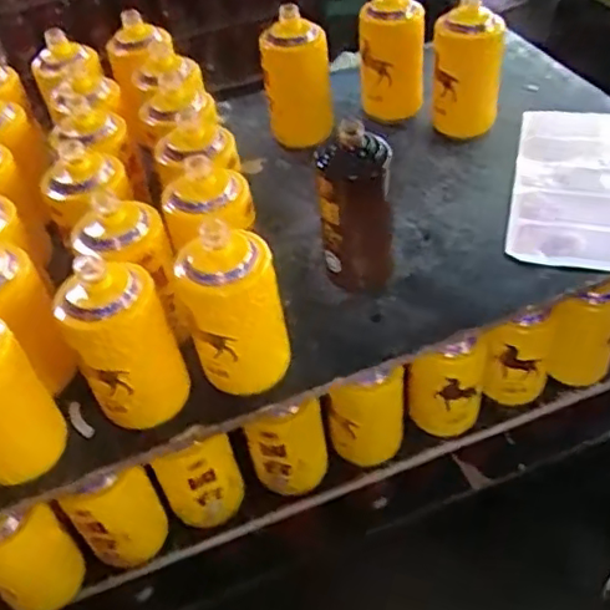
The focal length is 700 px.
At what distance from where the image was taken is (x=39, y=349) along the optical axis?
69.1 centimetres

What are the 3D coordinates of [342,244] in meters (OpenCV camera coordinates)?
(0.044, -0.069, 0.807)

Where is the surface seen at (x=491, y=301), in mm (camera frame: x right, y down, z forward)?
(210, -4, 791)

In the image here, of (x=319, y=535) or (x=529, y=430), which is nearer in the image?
(x=319, y=535)

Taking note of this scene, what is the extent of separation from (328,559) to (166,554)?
0.249 meters

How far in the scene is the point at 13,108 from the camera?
88.9 centimetres

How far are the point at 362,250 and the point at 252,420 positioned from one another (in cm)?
24.1

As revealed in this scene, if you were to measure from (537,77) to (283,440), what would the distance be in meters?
0.798

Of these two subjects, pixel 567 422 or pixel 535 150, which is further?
pixel 567 422

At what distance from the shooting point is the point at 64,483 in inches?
26.40

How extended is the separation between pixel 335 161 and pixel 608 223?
0.392 meters

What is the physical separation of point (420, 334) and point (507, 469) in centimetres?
47.8

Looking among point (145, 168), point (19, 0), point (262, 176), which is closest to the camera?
point (145, 168)

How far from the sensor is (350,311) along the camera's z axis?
0.798 m

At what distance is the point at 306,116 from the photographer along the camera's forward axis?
1.016 metres

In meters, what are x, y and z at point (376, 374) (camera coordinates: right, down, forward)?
(0.078, 0.075, 0.763)

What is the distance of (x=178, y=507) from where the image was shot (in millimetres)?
819

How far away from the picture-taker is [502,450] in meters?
1.132

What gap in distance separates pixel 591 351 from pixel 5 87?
828mm

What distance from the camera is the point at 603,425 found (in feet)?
3.797

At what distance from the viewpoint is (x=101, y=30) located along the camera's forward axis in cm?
206.9

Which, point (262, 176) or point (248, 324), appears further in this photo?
point (262, 176)

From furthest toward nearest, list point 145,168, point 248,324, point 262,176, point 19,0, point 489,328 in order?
point 19,0 > point 262,176 > point 145,168 > point 489,328 > point 248,324
